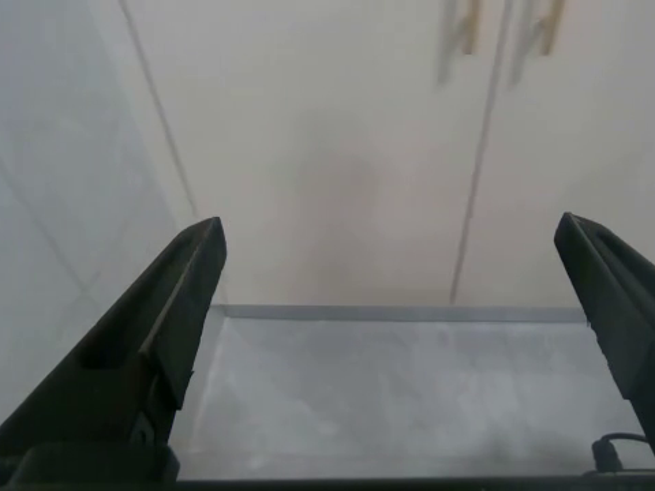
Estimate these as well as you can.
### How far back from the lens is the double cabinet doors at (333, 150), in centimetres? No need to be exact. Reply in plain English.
The depth is 59 cm.

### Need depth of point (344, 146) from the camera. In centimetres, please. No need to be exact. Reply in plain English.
Maybe 58 cm.

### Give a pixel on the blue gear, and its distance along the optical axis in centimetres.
No blue gear in view, so I can't say.

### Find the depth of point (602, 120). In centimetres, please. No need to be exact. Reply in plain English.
Point (602, 120) sits about 53 cm away.

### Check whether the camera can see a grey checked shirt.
no

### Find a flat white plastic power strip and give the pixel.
I can't answer that: there isn't a flat white plastic power strip in the photo.

